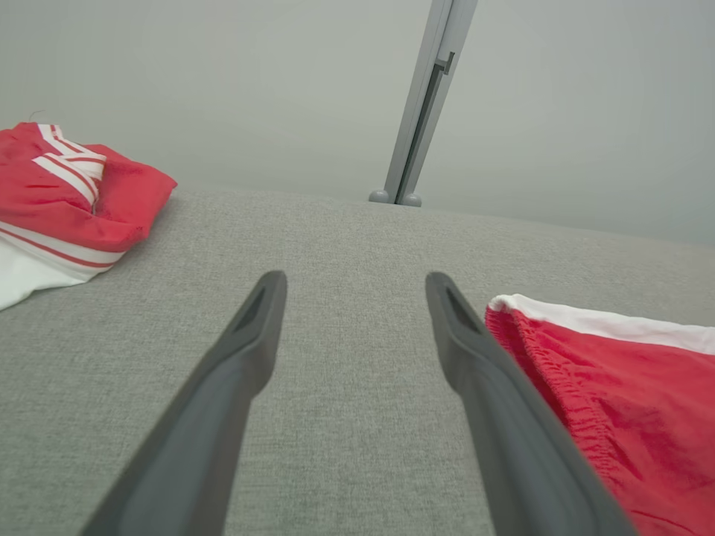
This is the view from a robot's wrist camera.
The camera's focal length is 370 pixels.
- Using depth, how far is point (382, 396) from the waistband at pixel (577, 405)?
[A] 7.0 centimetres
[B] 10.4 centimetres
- [B] 10.4 centimetres
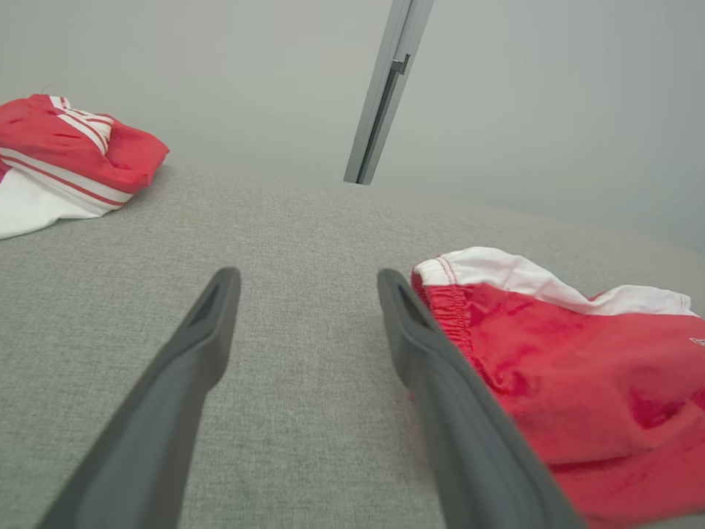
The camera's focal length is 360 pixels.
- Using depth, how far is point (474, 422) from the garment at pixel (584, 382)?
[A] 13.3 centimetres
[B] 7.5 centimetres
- [A] 13.3 centimetres
